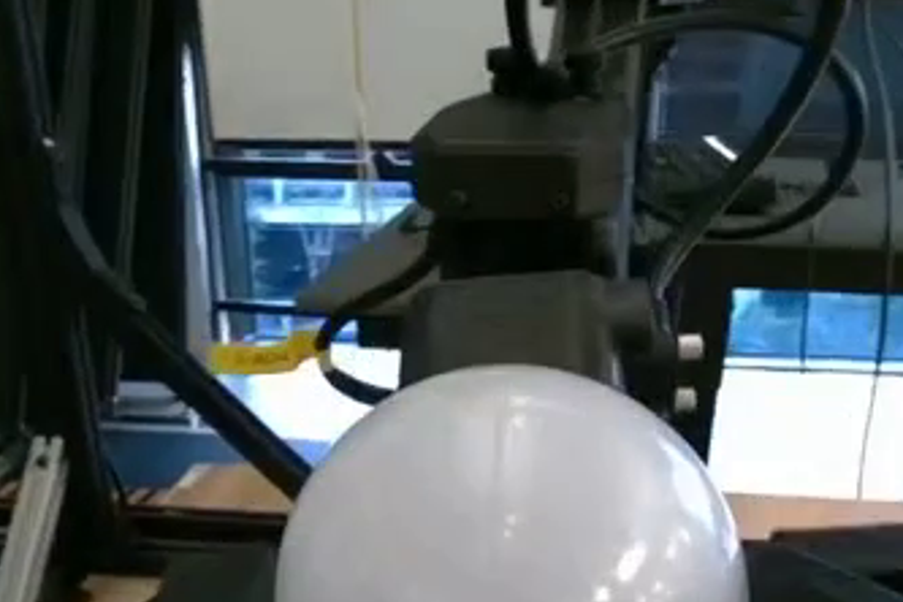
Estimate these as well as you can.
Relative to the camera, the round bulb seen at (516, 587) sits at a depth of 4 in.
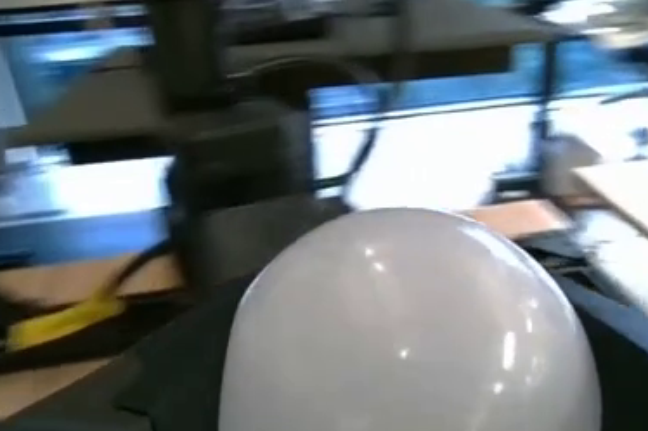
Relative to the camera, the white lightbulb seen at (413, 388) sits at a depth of 3 in.
